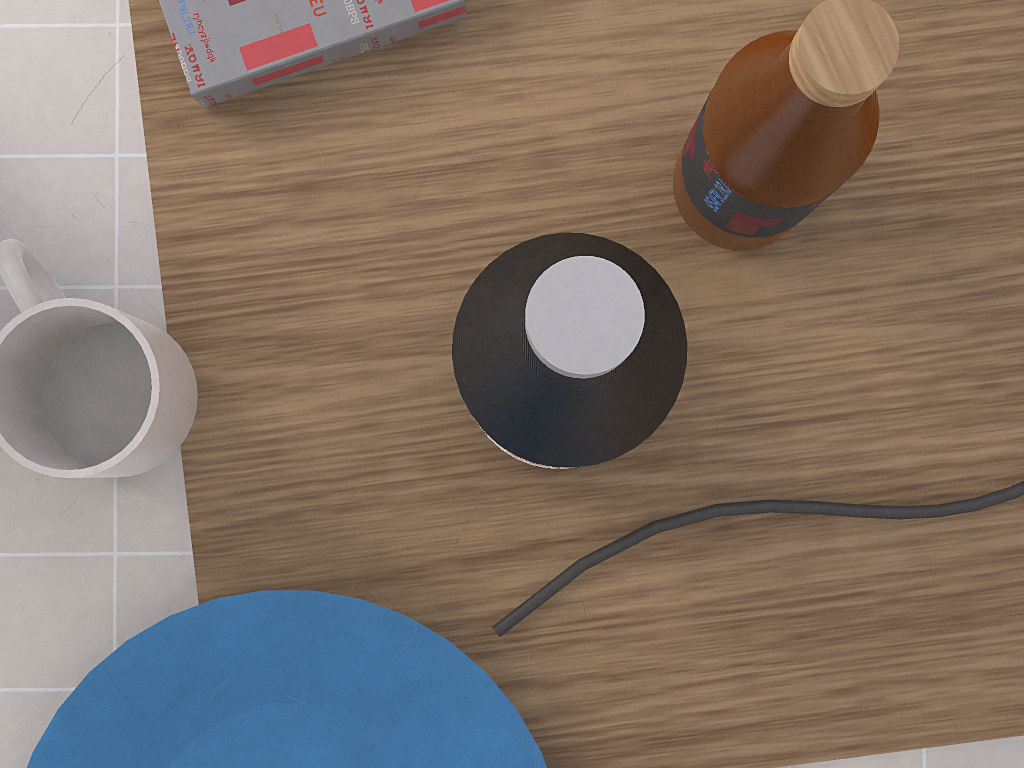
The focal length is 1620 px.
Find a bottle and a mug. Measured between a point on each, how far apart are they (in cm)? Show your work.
Bottle: pixel (785, 125), depth: about 53.6 cm
Mug: pixel (86, 381), depth: about 70.5 cm
Difference across the image: about 28.8 cm
Depth difference = 70.5 - 53.6 = 16.9 cm
Straight-line distance = sqrt(difference across the image^2 + depth difference^2) = sqrt(28.8^2 + 16.9^2) = 33.4 cm
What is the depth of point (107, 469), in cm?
63.3
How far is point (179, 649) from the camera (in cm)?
68.4
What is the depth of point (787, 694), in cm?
70.1
